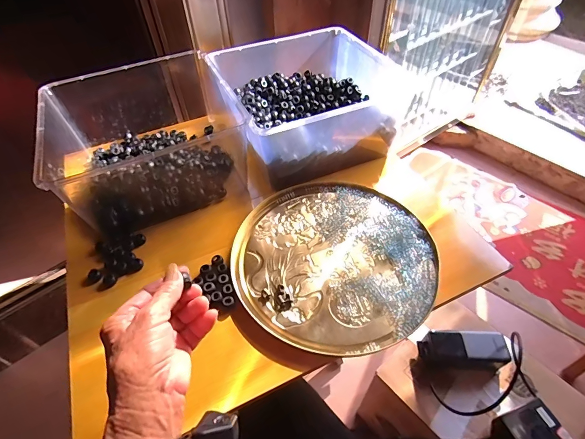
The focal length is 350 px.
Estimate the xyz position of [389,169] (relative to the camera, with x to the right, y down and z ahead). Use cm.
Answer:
(37.6, -19.4, 134.4)

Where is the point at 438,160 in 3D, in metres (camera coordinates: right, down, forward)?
(0.601, -0.243, 1.435)

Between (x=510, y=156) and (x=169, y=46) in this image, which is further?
(x=510, y=156)

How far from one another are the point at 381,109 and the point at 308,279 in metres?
0.858

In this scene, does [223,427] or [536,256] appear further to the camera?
[536,256]

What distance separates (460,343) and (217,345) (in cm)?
42.2

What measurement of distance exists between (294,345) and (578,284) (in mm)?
1057

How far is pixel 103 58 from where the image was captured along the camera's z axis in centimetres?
159.0

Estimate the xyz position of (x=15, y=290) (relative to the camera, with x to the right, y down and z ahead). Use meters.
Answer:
(-0.834, 0.213, 1.049)

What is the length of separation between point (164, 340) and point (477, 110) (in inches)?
77.88

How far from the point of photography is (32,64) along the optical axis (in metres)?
1.474

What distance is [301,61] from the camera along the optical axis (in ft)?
2.489

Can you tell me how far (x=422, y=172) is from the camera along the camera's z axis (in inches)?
56.17

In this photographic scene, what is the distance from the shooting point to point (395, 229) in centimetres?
54.0

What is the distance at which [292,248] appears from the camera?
0.534 metres

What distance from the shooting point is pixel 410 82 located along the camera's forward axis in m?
1.123

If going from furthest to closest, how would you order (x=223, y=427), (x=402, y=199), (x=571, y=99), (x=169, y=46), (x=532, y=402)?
(x=571, y=99), (x=402, y=199), (x=169, y=46), (x=532, y=402), (x=223, y=427)

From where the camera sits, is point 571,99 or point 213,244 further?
point 571,99

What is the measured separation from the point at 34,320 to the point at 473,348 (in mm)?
1331

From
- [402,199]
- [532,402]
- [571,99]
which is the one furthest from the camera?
[571,99]

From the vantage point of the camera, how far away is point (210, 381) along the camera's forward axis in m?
0.408

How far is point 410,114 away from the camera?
1.210 m

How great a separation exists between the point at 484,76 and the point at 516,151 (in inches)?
13.16
